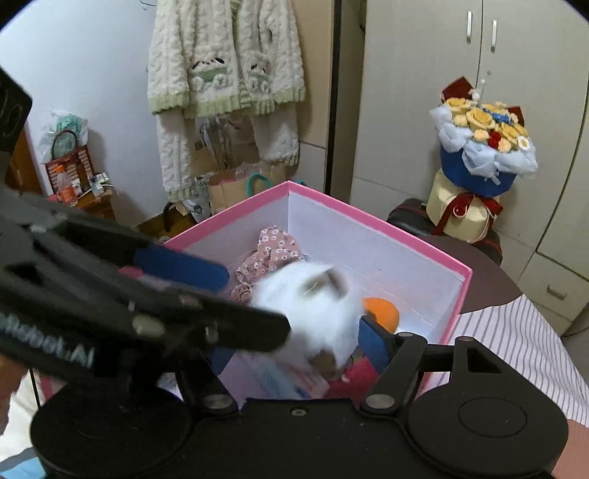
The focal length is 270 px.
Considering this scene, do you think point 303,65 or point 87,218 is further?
point 303,65

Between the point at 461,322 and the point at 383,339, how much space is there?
0.236m

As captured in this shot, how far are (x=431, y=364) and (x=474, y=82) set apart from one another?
0.807 metres

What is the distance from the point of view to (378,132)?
0.782 meters

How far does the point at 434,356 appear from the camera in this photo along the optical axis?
8.5 centimetres

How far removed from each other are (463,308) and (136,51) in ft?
5.008

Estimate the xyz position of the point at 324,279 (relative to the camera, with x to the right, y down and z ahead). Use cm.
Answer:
(1.4, 1.0, 14.4)

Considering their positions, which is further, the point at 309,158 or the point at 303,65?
the point at 309,158

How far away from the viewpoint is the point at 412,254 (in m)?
0.222

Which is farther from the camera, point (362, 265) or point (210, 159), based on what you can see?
point (210, 159)

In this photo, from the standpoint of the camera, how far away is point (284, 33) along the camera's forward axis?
27.45 inches

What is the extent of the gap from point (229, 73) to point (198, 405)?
0.899 metres

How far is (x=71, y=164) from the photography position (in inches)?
29.42

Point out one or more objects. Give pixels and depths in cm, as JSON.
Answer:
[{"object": "orange ball", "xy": [383, 313], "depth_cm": 24.6}, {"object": "box", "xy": [370, 220], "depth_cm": 23.9}, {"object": "plush", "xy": [313, 306], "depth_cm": 13.0}]

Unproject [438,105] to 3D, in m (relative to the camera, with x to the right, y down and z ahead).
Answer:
(0.403, -0.448, 0.621)

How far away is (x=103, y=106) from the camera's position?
87.9 centimetres

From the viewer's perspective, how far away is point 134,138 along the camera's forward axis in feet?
3.613

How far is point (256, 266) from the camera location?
0.271 meters
